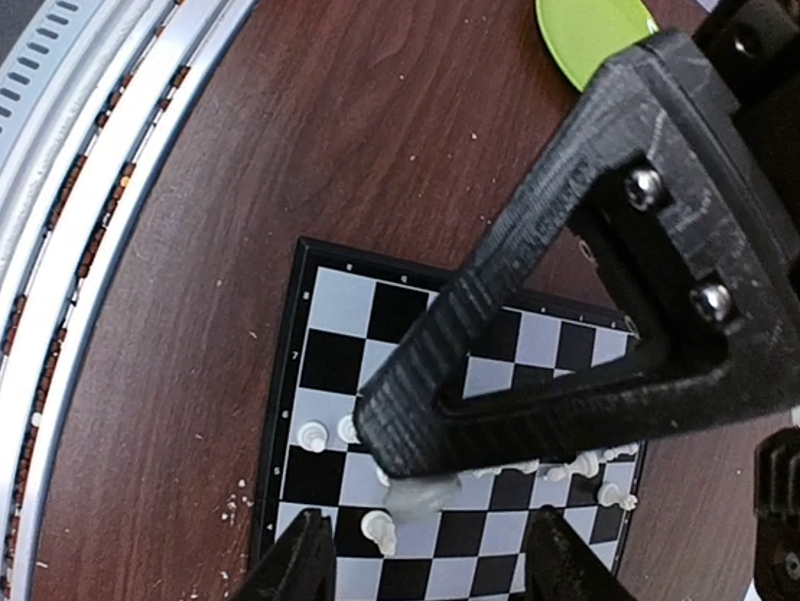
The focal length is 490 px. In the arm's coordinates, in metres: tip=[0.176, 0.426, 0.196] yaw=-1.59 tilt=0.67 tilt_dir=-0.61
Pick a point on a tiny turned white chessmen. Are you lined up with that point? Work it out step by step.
Tiny turned white chessmen: at (314, 434)
Where the gripper would land, going straight down: (300, 412)
Gap right in the image: about 0.006 m
Gap up in the image: about -0.012 m
Image right, in the arm's axes = (cos(yaw), sin(yaw)) = (cos(-1.59), sin(-1.59)) = (-0.019, -1.000)
Image up, in the arm's axes = (-sin(yaw), cos(yaw)) = (1.000, -0.019)
Move = gap right * image right + gap up * image up = 0.006 * (-0.019, -1.000) + (-0.012) * (1.000, -0.019) = (-0.012, -0.006) m
New position = tip + move = (0.176, 0.426) + (-0.012, -0.006) = (0.164, 0.420) m
Distance to move = sqrt((-0.012)^2 + (-0.006)^2) = 0.013 m
Lined up (within 0.02 m)? 0.013 < 0.02, so yes
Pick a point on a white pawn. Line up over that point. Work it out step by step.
White pawn: at (377, 525)
Where the gripper would land, going straight down: (300, 412)
Gap right in the image: about 0.039 m
Gap up in the image: about -0.068 m
Image right, in the arm's axes = (cos(yaw), sin(yaw)) = (cos(-1.59), sin(-1.59)) = (-0.019, -1.000)
Image up, in the arm's axes = (-sin(yaw), cos(yaw)) = (1.000, -0.019)
Move = gap right * image right + gap up * image up = 0.039 * (-0.019, -1.000) + (-0.068) * (1.000, -0.019) = (-0.069, -0.038) m
New position = tip + move = (0.176, 0.426) + (-0.069, -0.038) = (0.107, 0.388) m
Distance to move = sqrt((-0.069)^2 + (-0.038)^2) = 0.079 m
Lined up before moving (within 0.02 m)? 0.079 >= 0.02, so no
